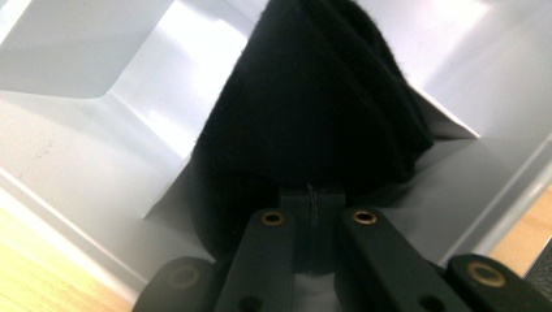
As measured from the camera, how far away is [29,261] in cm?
14.2

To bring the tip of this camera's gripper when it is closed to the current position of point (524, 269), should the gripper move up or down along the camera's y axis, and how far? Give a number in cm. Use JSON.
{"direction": "down", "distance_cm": 4.9}

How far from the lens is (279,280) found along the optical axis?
5.1 cm

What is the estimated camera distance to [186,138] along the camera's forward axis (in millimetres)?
134

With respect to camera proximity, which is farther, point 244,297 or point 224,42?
point 224,42

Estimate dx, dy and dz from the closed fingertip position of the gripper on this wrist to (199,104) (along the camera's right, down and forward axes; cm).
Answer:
(-4.4, -3.1, 2.0)

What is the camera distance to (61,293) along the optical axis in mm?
143

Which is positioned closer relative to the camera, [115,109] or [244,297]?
[244,297]

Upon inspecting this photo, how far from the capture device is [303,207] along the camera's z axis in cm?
8.2

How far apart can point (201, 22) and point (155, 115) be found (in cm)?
4.8

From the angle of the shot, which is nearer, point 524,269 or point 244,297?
point 244,297

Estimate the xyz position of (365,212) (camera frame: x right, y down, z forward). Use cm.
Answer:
(2.3, 1.5, 7.2)

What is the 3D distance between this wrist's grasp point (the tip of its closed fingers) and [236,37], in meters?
0.069

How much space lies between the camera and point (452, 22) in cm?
12.7

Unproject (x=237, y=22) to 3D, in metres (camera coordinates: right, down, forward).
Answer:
(-0.017, -0.061, 0.129)

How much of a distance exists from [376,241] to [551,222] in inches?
5.33

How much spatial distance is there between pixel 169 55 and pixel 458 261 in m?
0.133

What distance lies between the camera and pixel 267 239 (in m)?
0.063

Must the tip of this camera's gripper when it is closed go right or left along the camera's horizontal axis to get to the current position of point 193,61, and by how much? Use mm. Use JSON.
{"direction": "left", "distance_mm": 47}

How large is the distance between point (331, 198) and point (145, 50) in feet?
0.362

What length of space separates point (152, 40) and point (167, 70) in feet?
0.050

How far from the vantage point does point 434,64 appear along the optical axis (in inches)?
5.09

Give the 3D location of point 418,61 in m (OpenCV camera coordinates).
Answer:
(0.066, -0.043, 0.130)

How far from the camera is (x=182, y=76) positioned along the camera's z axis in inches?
5.18
